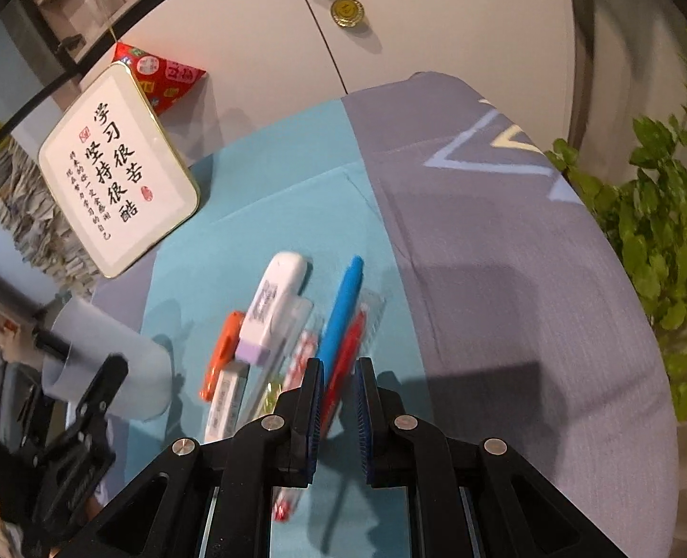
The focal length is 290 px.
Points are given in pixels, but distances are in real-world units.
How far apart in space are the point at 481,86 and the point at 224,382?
0.673 m

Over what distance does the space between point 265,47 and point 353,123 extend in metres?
0.316

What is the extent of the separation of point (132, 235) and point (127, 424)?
23.1cm

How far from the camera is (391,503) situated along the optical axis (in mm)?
113

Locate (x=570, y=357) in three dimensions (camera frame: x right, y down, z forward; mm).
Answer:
(123, 41, 119)

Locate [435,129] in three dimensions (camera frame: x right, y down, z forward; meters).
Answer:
(0.089, -0.146, 0.250)

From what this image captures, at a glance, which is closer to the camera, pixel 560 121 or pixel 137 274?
pixel 137 274

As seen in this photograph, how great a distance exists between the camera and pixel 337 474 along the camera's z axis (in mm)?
129

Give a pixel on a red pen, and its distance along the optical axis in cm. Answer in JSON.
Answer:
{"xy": [343, 370], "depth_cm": 15.6}

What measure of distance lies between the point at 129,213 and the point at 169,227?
0.062 meters

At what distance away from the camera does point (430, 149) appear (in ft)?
0.773

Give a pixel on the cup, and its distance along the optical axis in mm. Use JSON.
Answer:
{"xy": [138, 376], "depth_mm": 168}

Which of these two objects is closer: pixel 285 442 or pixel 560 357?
pixel 285 442

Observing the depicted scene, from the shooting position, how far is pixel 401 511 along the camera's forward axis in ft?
0.357

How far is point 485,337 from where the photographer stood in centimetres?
14.4

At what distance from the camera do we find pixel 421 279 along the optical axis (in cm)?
17.6

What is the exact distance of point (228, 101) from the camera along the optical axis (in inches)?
19.32

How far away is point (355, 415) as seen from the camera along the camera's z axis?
0.145 m

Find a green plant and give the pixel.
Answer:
[666, 232]

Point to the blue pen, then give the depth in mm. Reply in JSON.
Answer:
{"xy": [343, 318], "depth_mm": 168}

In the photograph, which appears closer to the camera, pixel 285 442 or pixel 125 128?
pixel 285 442
